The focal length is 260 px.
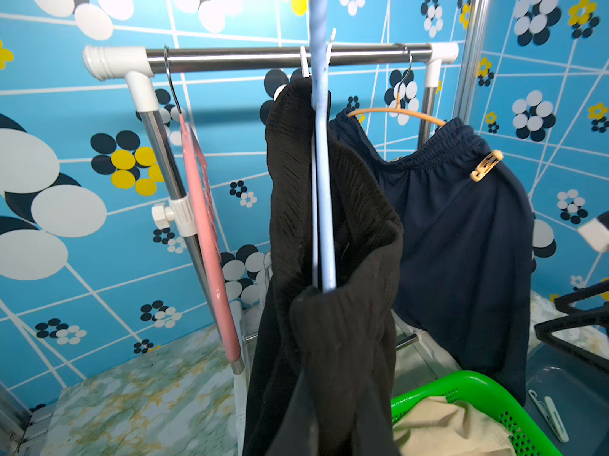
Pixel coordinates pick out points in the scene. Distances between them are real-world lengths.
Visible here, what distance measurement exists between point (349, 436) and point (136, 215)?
0.573 metres

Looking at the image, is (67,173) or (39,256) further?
(39,256)

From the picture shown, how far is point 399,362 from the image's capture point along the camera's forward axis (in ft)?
1.845

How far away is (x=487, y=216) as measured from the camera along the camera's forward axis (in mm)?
356

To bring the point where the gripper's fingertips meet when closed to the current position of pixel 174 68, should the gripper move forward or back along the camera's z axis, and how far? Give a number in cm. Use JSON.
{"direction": "forward", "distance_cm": 18.5}

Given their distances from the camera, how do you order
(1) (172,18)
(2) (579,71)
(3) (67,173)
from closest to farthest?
1. (1) (172,18)
2. (3) (67,173)
3. (2) (579,71)

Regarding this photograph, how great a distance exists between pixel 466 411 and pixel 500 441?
0.049 m

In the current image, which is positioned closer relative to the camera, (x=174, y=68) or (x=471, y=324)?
(x=174, y=68)

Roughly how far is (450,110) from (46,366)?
115.7 cm

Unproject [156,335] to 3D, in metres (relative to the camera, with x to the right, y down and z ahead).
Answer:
(-0.345, 0.236, 0.656)

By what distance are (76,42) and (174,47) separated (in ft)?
0.413

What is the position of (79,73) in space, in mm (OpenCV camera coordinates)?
(-338, -221, 412)

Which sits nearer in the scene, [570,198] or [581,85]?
[581,85]

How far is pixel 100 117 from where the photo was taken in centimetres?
44.3

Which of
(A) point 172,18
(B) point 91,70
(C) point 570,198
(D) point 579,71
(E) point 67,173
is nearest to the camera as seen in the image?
(B) point 91,70

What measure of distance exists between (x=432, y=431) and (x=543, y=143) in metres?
0.680

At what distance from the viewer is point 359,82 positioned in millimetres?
598

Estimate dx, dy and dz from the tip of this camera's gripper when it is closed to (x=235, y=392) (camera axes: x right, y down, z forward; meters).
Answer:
(-0.138, 0.247, 0.422)

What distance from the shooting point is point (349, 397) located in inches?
2.54

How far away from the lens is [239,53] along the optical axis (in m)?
0.292

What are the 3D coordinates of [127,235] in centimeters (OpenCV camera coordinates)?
(-34.0, 1.0, 53.5)

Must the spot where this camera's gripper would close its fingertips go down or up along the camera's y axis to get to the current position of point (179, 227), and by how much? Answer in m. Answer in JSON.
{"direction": "up", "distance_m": 0.048}

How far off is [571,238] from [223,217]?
34.25 inches

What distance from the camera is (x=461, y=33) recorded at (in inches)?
25.70

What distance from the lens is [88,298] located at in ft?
1.823

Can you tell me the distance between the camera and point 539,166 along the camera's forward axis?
0.613 meters

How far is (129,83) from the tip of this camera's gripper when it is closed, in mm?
318
